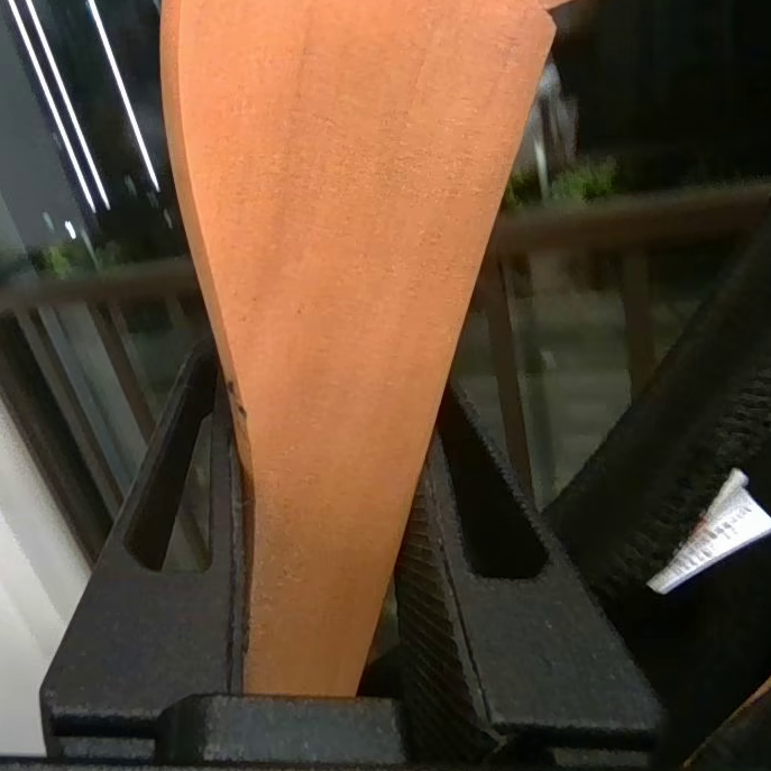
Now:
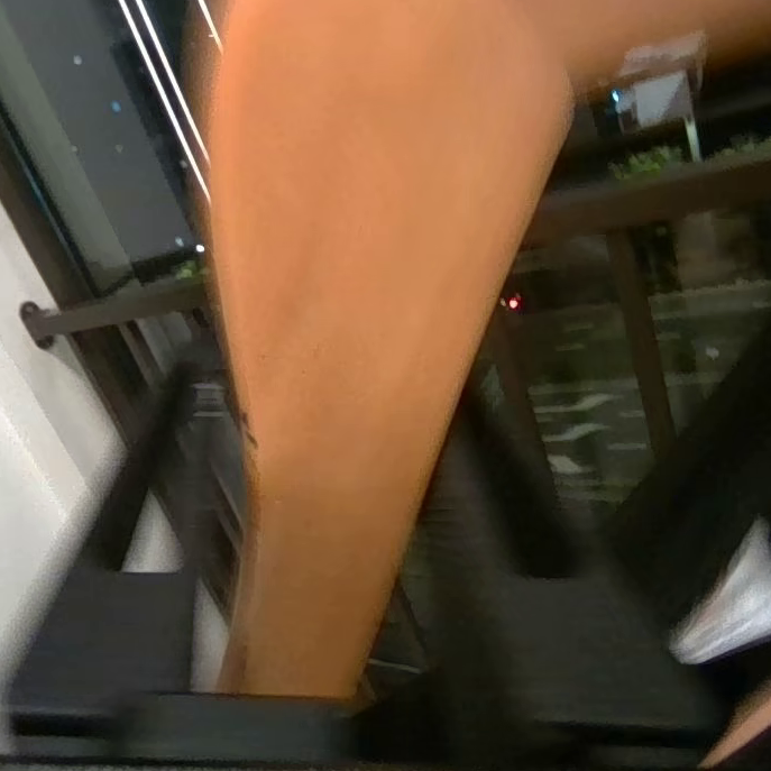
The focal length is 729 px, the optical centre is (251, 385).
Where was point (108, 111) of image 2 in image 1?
[17, 101]
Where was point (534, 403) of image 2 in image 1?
hidden
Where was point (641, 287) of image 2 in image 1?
[502, 305]
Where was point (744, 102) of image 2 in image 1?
[587, 158]
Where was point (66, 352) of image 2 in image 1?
out of view
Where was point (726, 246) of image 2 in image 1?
[569, 275]
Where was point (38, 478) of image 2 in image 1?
out of view
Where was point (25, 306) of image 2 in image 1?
out of view
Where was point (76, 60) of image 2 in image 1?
out of view
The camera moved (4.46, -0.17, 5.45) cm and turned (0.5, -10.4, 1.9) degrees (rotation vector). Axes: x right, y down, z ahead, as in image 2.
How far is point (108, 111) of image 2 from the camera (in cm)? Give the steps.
In image 1: (17, 101)
Lens distortion: small
With the camera's turn undone = (17, 101) rotated by (-0.5, 10.4, -1.9) degrees = (148, 125)
Disparity in x = 148 − 108 = 40 px
Pixels from centre = 148 − 251 = -103 px
Depth = (focal length × move right − pixels from centre × move ahead) ÷ disparity = (729 × 4.46 − (-103) × 5.45) ÷ 40 = (3251.34 − (-561.35)) ÷ 40 = 3812.69 ÷ 40 = 95.3 cm
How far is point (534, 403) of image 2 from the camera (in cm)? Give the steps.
In image 1: hidden, so can't triangulate
Depth by eye ≈ 75.1 cm
